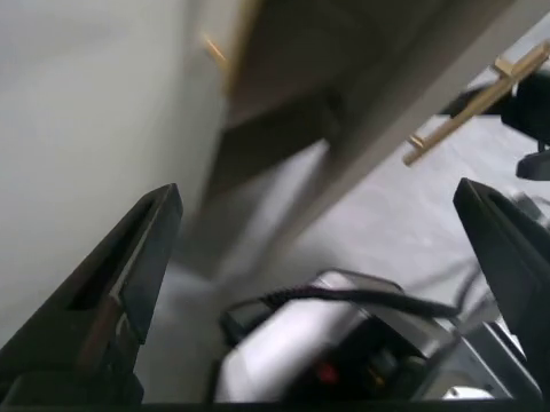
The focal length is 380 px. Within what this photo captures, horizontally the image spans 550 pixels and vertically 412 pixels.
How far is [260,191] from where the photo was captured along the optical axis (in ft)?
2.92

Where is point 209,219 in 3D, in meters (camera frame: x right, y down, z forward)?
(-0.145, 0.029, 0.834)

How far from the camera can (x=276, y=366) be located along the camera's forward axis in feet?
1.80

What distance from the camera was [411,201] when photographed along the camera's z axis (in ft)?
3.40

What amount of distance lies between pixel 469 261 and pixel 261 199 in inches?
25.22

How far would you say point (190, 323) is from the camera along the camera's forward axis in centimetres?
75.3

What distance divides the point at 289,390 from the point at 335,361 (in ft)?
0.28

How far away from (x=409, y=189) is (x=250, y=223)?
1.607ft

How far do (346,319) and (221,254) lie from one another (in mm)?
328

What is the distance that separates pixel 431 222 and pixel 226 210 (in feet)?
1.93

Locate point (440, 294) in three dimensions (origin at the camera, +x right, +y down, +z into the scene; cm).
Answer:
(44.6, 23.9, 97.8)

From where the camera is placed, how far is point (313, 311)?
586mm

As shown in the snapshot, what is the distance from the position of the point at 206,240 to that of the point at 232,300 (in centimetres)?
13.8

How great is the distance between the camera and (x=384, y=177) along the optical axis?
1031mm

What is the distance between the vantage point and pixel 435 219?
1051 mm

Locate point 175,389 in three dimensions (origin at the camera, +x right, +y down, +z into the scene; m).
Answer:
(-0.187, 0.348, 0.707)

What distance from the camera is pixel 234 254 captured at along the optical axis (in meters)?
0.82

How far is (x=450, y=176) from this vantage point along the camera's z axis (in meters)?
1.12
